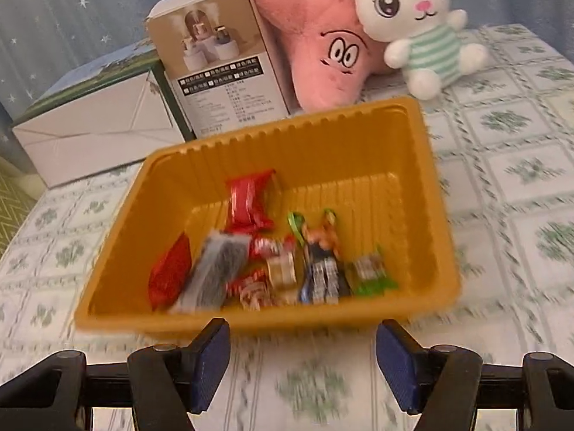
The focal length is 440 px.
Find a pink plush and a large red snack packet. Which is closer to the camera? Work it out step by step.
Pink plush: at (328, 47), depth ≈ 48.5 cm
Large red snack packet: at (169, 274), depth ≈ 33.3 cm
Compare the depths: 33.3 < 48.5
Closer to the camera: large red snack packet
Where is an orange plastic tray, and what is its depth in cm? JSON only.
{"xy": [364, 161], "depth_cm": 39.2}
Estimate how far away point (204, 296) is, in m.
0.331
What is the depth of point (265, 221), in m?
0.382
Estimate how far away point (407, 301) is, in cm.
23.0
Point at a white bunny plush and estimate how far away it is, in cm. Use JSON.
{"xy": [403, 2], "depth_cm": 41.9}
